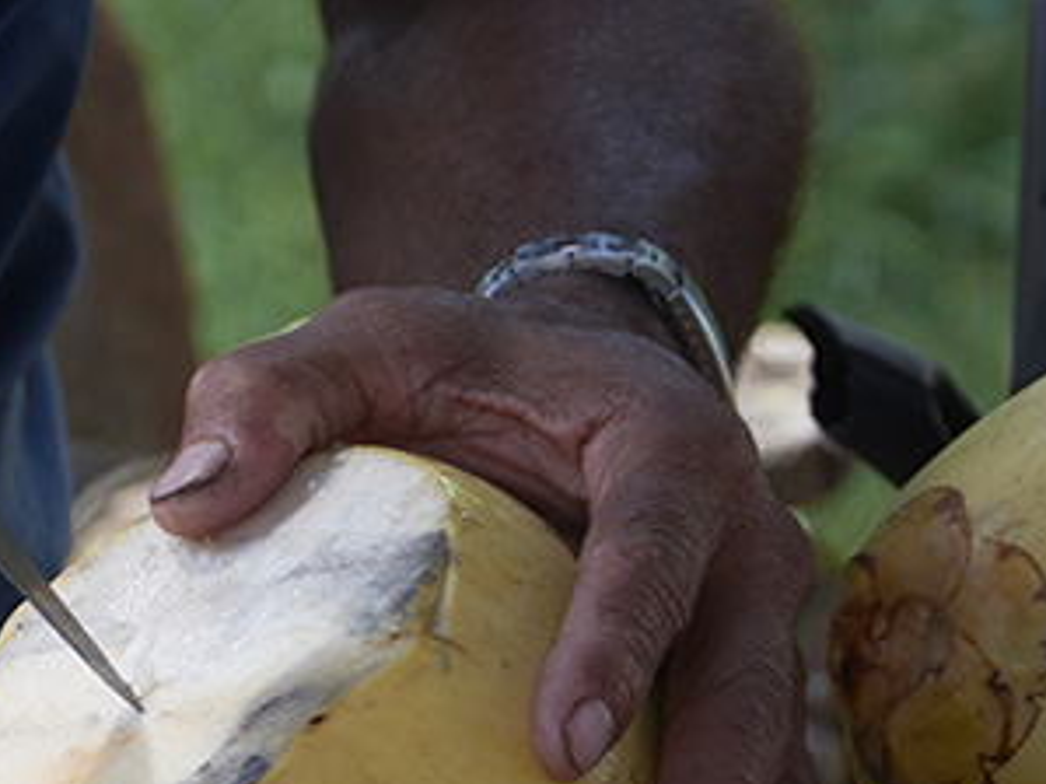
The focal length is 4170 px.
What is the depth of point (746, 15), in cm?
129.7
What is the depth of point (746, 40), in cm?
128.7
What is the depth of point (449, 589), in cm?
93.0
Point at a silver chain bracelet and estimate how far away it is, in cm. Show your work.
Pixel: (634, 271)
Edges: (526, 243), (729, 348)
Apparent span = √((729 − 526)² + (348 − 243)²) = 229 px
True span ≈ 6.2 cm
Depth = focal length × true span / apparent span = 4170 × 6.2 / 229 = 112.9 cm
